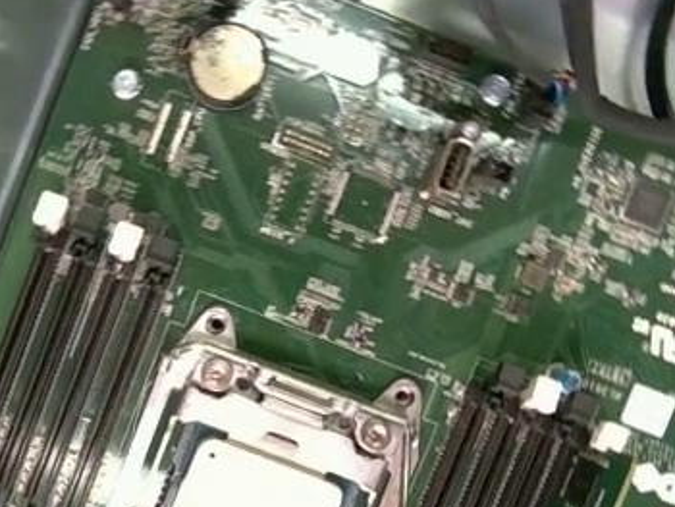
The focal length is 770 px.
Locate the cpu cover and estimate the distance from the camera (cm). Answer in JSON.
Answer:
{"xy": [294, 386], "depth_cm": 20.5}

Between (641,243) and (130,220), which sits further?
(641,243)

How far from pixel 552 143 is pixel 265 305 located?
91mm

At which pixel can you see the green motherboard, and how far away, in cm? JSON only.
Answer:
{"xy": [384, 203], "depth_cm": 21.7}

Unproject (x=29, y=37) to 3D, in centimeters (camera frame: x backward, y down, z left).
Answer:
(-17.6, -5.1, 7.2)

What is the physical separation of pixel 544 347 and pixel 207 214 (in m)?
0.10

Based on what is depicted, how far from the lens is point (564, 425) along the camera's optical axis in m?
0.21

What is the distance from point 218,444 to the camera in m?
0.20

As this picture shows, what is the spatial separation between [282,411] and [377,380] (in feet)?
0.09

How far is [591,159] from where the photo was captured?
0.743 feet

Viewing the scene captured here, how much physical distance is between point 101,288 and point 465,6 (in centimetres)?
13.3

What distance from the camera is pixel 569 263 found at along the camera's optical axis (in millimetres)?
224

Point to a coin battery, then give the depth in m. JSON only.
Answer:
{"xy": [224, 62], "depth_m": 0.207}

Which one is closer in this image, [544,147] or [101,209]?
[101,209]

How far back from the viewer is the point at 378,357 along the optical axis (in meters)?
0.21

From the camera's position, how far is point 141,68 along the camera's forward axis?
209 mm

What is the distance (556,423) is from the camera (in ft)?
0.68

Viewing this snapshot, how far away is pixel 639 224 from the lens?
228 millimetres

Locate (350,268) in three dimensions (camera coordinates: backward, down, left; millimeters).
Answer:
(-215, 5, -3)
